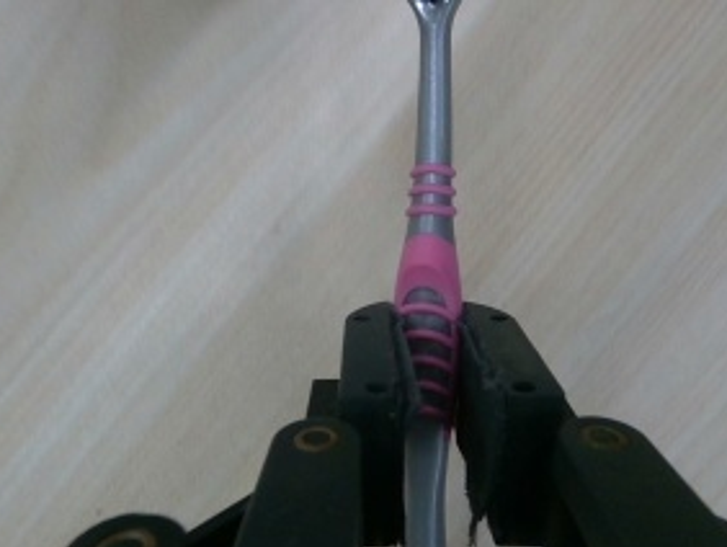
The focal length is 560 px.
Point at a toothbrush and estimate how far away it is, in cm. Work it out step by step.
Position in the image: (429, 279)
Edges: (398, 309), (460, 309)
Apparent span = 460 - 398 = 62 px
Actual span ≈ 1.1 cm
Depth = focal length * actual span / apparent span = 560 * 1.1 / 62 = 9.9 cm
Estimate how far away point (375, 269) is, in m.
0.15
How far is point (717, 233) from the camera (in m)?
0.15
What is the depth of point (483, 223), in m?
0.15
